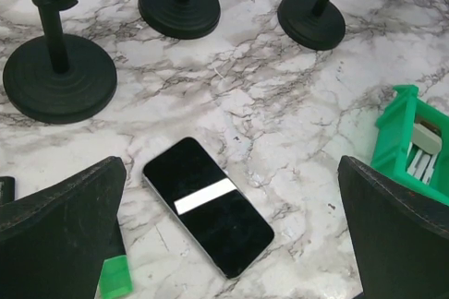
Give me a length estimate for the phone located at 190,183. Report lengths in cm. Approx. 14.4 centimetres.
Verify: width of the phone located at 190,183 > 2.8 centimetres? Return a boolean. True
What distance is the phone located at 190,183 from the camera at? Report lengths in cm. Approx. 37.8 centimetres.
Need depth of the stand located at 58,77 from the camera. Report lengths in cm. Approx. 38.0 centimetres.
